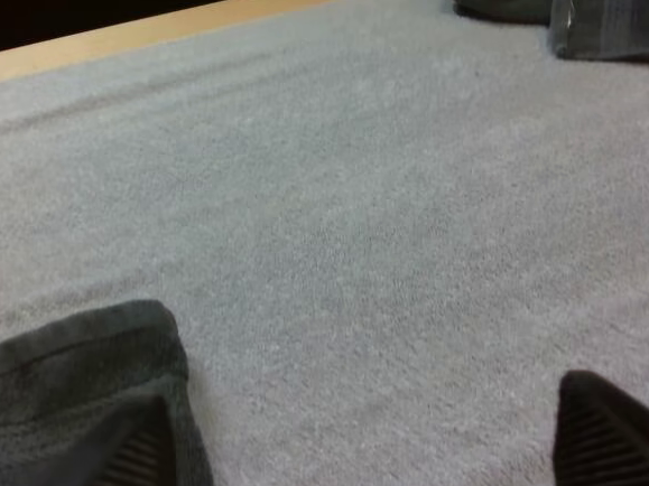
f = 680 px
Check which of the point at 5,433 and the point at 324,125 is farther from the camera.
The point at 324,125.

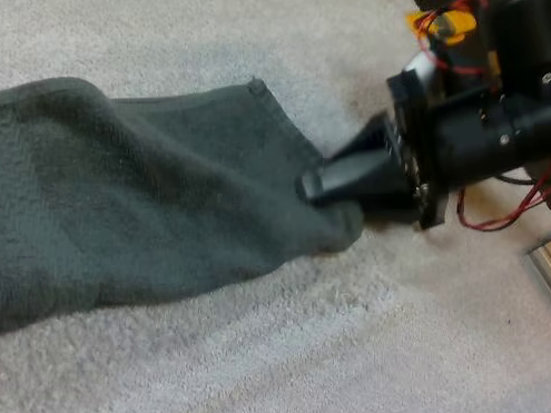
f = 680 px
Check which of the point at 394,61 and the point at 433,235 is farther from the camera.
The point at 394,61.

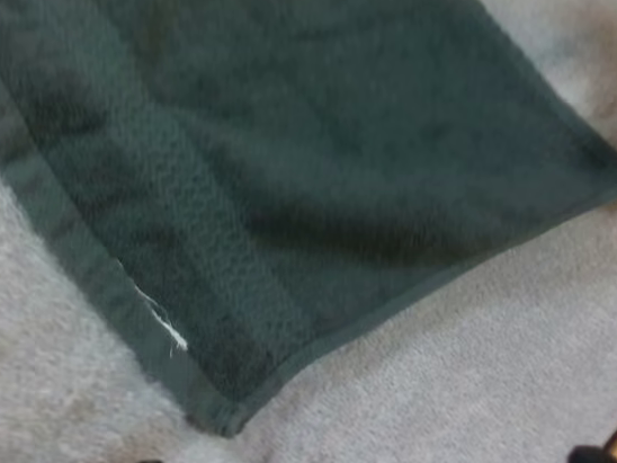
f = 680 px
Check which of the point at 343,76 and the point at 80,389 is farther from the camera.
The point at 343,76.

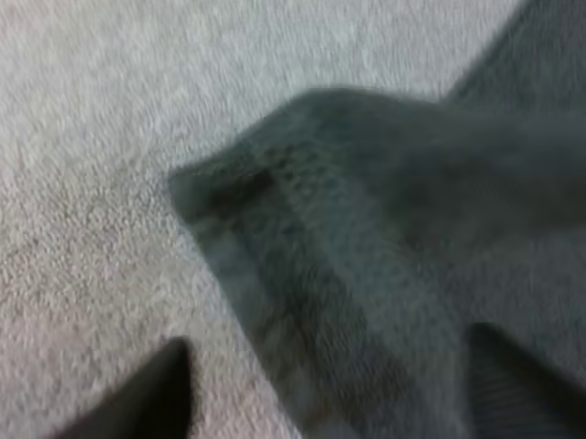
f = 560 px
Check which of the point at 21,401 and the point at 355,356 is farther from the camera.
The point at 21,401.

